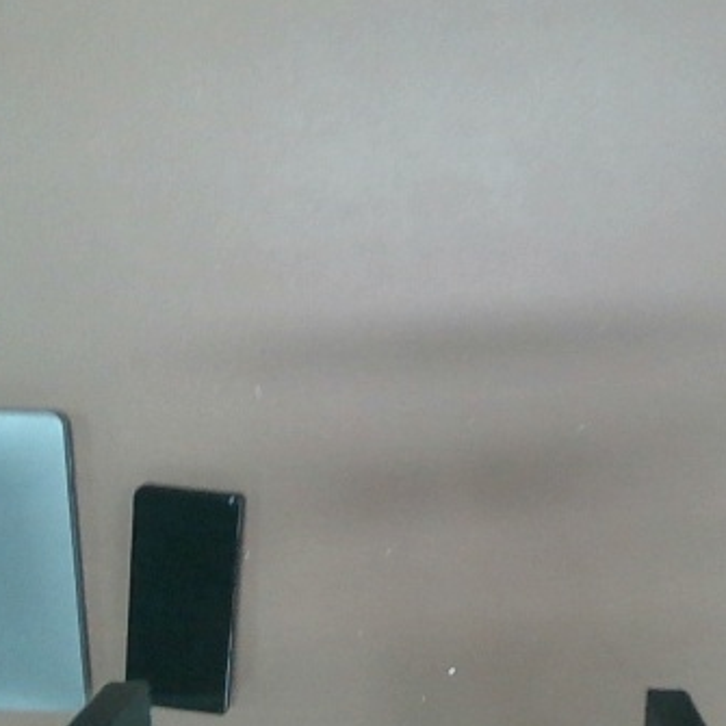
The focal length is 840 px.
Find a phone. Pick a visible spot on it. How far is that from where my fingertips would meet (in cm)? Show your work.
Where the fingertips would meet: pixel (407, 707), depth ≈ 16.4 cm
Phone: pixel (187, 597), depth ≈ 56.6 cm
Forward = object depth − fingertip depth = 56.6 − 16.4 = 40.2 cm
Right of the fingertips ≈ -17.5 cm
Down from the fingertips ≈ 7.2 cm
Total distance = √(forward² + right² + down²) = √(40.2² + (-17.5)² + 7.2²) = 44.4 cm
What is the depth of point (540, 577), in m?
0.57
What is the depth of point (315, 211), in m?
0.52
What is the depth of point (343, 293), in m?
0.53
